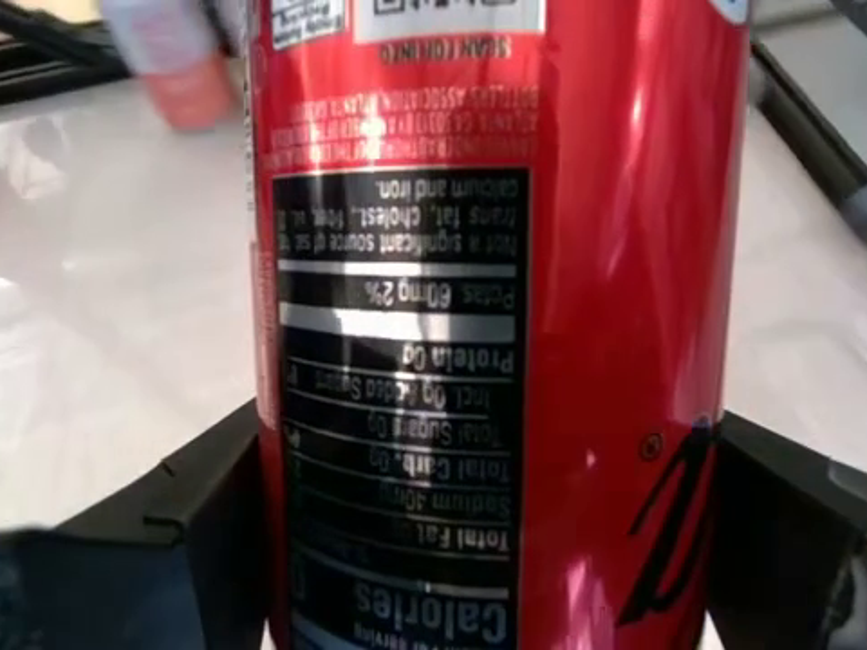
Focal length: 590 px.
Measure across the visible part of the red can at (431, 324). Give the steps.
True size ≈ 6.0 cm
Endpoints: (259, 324), (725, 324)
Size in the image = 725 − 259 = 466 px
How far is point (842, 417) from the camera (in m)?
0.313
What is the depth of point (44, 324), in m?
0.391
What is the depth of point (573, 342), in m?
0.065
